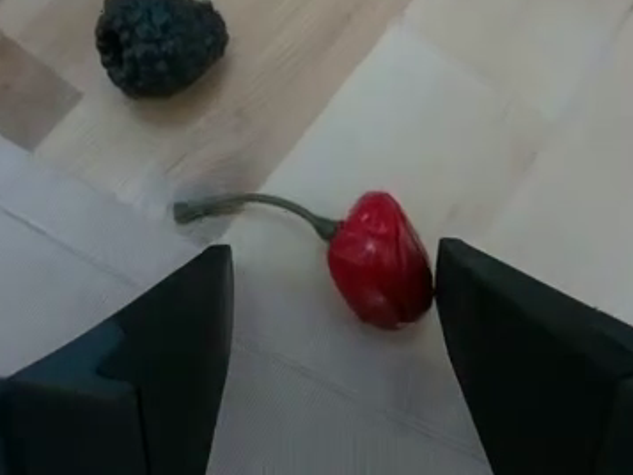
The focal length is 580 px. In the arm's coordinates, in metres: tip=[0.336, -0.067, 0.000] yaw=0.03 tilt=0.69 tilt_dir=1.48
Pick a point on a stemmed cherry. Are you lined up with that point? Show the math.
Stemmed cherry: at (376, 256)
Spot straight below the gripper: (332, 267)
Error right in the image ≈ 0.007 m
Error up in the image ≈ 0.001 m
Image right, in the arm's axes = (cos(yaw), sin(yaw)) = (cos(0.03), sin(0.03)) = (1.000, 0.030)
Image up, in the arm's axes = (-sin(yaw), cos(yaw)) = (-0.030, 1.000)
Move = error right × image right + error up × image up = 0.007 × (1.000, 0.030) + 0.001 × (-0.030, 1.000) = (0.007, 0.001) m
Target = tip + move = (0.336, -0.067) + (0.007, 0.001) = (0.343, -0.066) m
Length of the move = √(0.007² + 0.001²) = 0.007 m
Lined up (within 0.02 m)? 0.007 < 0.02, so yes
